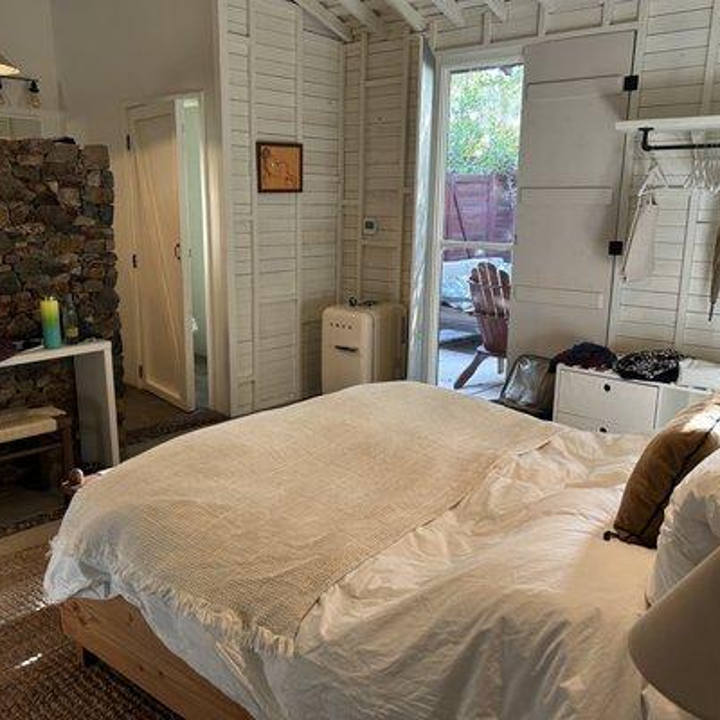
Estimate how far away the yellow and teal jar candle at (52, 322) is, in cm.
338.3
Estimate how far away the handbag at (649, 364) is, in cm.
361.3
